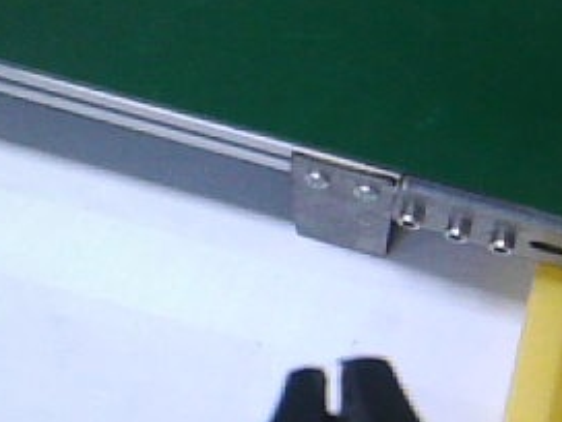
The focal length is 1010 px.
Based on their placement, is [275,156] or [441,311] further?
[441,311]

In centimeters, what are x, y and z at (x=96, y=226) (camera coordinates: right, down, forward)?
(-6.7, 0.5, 37.4)

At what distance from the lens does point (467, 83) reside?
1.020 feet

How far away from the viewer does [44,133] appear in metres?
0.388

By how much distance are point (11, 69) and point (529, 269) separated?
189 millimetres

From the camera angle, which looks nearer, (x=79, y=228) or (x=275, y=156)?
(x=275, y=156)

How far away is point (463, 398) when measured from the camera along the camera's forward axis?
348 millimetres

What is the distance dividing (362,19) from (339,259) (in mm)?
92

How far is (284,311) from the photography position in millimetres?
361

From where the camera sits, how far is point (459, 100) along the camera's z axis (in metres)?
0.309

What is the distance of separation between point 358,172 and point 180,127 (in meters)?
0.057

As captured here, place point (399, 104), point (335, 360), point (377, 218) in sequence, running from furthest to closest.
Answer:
point (335, 360) → point (377, 218) → point (399, 104)

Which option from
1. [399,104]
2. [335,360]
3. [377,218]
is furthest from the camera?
[335,360]

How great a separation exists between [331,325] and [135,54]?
0.382 feet

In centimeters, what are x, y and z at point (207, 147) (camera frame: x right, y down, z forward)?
(-2.3, -2.0, 32.2)

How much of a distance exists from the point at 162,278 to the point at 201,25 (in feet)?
0.315

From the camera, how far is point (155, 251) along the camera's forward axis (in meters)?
0.371

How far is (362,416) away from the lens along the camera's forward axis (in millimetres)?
99

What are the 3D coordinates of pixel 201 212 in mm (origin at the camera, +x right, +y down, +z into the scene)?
(-29, 0, 375)

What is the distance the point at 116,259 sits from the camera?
370 millimetres

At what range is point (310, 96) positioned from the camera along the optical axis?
311 mm

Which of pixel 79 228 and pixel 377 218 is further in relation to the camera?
pixel 79 228
